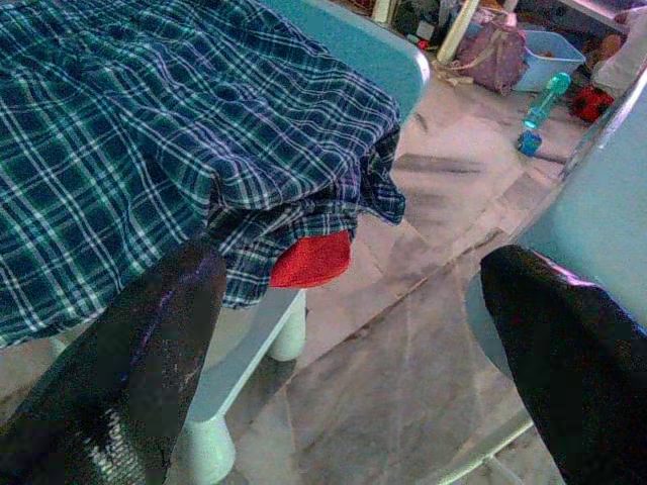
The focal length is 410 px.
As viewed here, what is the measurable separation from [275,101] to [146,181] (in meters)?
0.105

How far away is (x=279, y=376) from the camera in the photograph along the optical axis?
31.42 inches

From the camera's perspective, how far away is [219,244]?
19.5cm

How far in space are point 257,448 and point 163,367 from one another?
73.9 centimetres

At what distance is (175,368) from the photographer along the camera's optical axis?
0.073 metres

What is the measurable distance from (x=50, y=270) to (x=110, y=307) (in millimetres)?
137

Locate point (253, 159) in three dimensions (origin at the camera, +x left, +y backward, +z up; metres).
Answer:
(0.036, -0.210, 0.041)

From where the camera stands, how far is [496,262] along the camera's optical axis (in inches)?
3.84

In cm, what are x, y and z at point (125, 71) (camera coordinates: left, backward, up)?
(10.2, -21.0, 8.7)

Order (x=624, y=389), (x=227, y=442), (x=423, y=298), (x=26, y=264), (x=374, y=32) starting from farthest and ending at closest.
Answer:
(x=423, y=298)
(x=227, y=442)
(x=374, y=32)
(x=26, y=264)
(x=624, y=389)

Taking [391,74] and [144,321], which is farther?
[391,74]

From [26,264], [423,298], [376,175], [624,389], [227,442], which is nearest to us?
[624,389]

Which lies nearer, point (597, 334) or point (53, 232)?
point (597, 334)

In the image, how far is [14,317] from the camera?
17.0 cm

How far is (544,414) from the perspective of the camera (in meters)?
0.079

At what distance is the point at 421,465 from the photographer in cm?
75.0

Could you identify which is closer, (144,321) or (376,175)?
(144,321)

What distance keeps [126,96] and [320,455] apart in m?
0.703

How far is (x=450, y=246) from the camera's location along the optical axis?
43.17 inches

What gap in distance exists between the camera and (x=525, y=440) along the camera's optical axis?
2.700 feet

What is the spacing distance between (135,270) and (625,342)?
17.7 centimetres

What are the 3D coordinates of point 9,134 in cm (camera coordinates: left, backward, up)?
(14.2, -18.5, 4.7)
